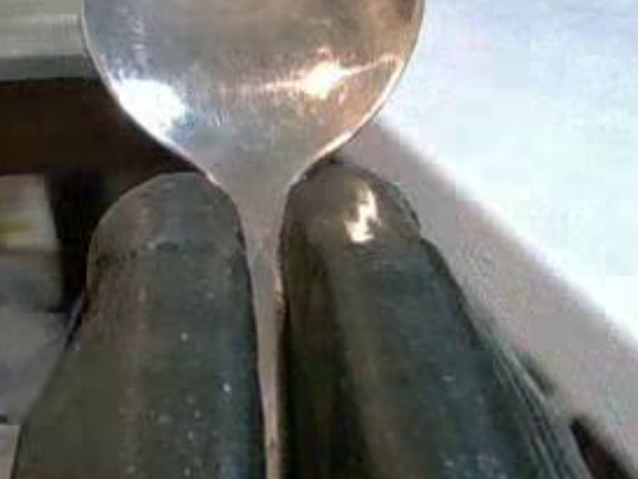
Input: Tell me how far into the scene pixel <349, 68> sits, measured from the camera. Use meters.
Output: Pixel <349, 68> sits about 0.117 m away.
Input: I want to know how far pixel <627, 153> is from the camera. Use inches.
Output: The depth is 19.6 in.
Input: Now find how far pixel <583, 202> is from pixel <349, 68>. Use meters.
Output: About 0.343 m, straight-line.
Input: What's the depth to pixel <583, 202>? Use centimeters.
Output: The camera is 44.1 cm from pixel <583, 202>.
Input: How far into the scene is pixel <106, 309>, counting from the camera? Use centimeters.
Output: I'd estimate 7.2 cm.
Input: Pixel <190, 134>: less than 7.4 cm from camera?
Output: no
